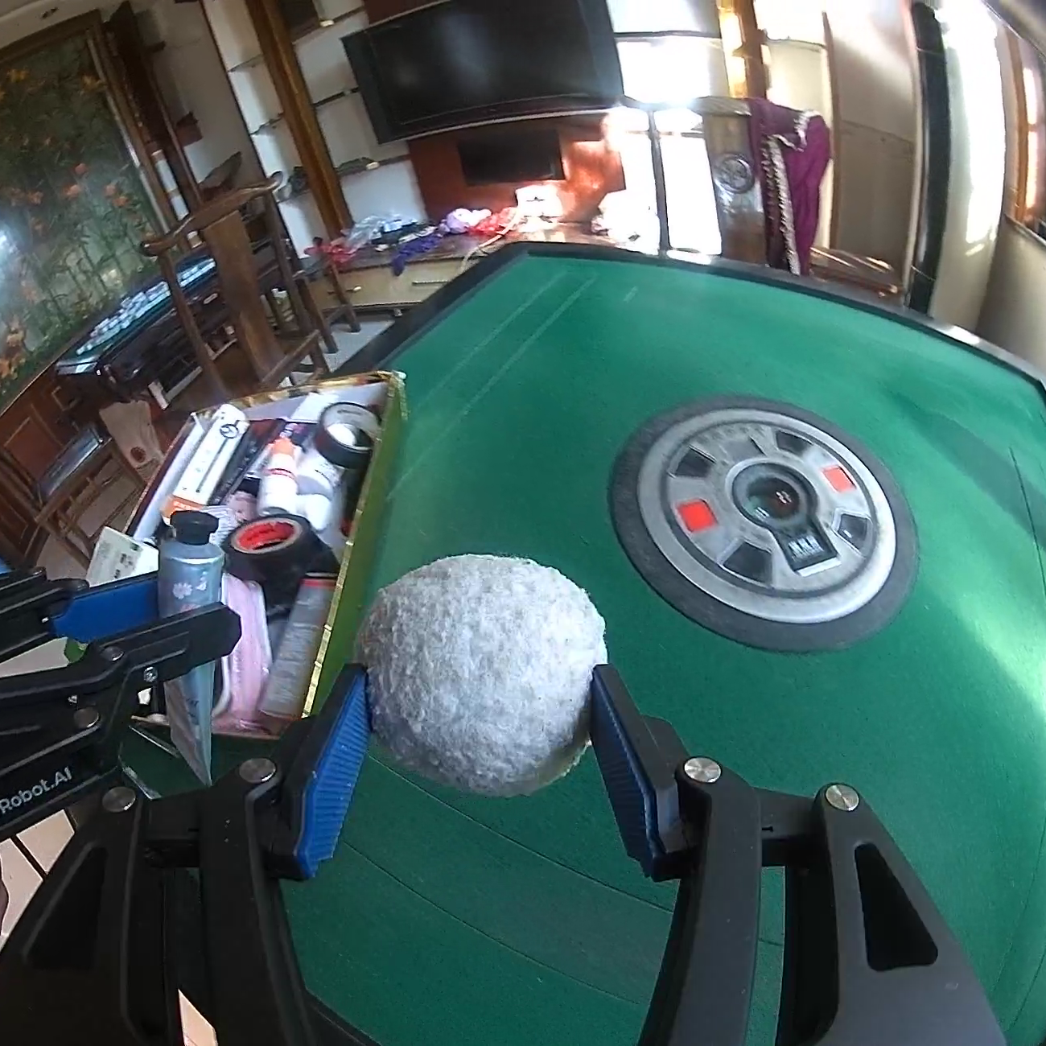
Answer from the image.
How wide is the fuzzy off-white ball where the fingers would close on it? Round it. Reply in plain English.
The fuzzy off-white ball is roughly 5 cm across.
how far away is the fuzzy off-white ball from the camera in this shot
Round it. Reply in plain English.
The fuzzy off-white ball lies at roughly 9 cm from the camera.
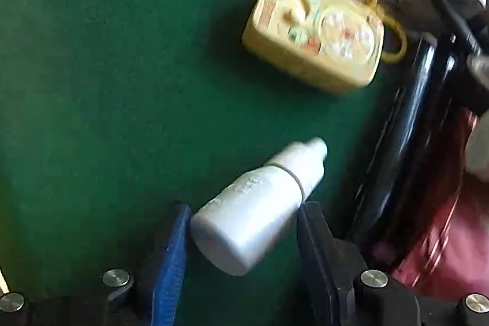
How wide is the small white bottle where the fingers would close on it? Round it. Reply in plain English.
The small white bottle is roughly 2 cm across.
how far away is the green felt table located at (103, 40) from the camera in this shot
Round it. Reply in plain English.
The green felt table lies at roughly 15 cm from the camera.
